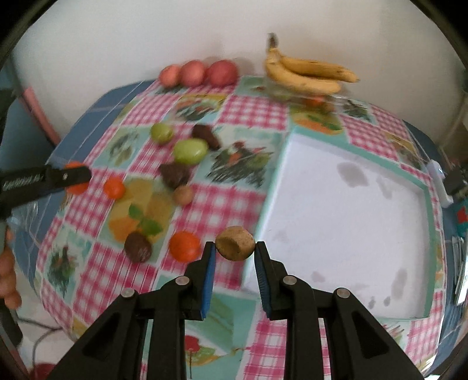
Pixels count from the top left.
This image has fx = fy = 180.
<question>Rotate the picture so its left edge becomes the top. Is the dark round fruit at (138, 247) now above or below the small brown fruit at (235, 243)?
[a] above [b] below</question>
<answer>[a]</answer>
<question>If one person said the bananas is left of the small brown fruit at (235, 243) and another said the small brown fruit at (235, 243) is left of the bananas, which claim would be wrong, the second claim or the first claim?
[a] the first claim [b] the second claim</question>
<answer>[a]</answer>
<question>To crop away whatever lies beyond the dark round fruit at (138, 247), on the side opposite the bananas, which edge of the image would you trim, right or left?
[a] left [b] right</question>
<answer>[a]</answer>
